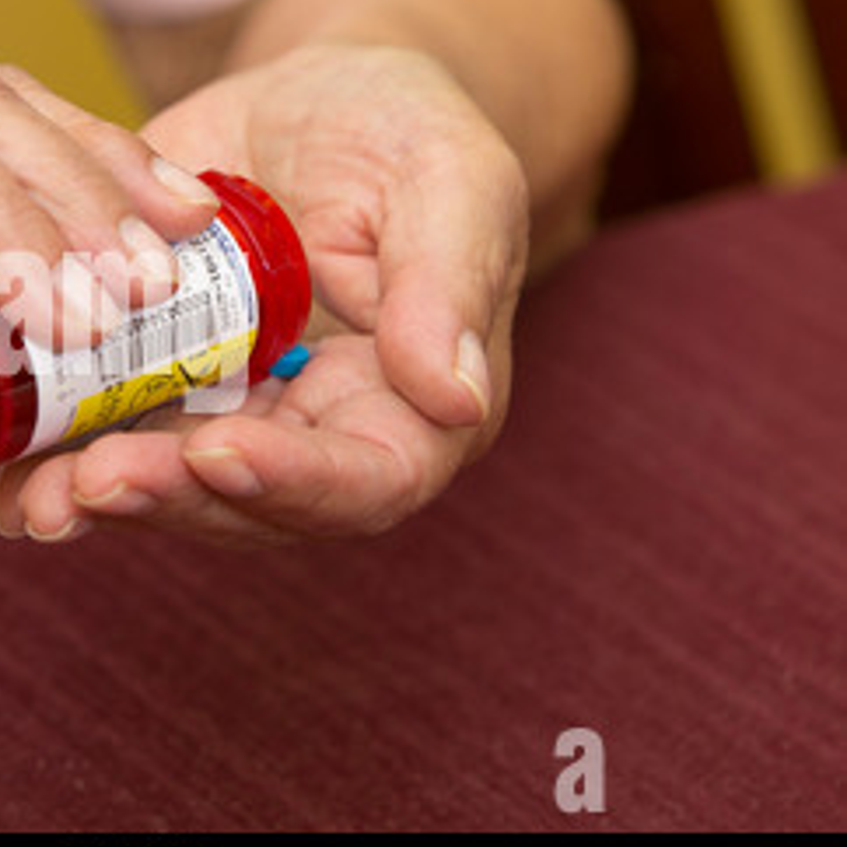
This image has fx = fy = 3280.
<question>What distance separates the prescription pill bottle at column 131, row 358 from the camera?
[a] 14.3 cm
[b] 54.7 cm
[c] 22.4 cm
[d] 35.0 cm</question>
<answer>[b]</answer>
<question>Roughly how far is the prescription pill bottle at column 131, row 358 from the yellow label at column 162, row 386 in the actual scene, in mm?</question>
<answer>14 mm</answer>
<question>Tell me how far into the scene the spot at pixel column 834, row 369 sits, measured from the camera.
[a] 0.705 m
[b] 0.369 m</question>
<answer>[a]</answer>
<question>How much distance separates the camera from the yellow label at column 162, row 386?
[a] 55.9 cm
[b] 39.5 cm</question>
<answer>[a]</answer>
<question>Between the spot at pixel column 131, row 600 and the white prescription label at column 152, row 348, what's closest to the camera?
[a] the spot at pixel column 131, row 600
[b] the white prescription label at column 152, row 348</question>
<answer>[b]</answer>
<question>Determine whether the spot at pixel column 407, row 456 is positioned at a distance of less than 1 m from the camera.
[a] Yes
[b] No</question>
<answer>[a]</answer>
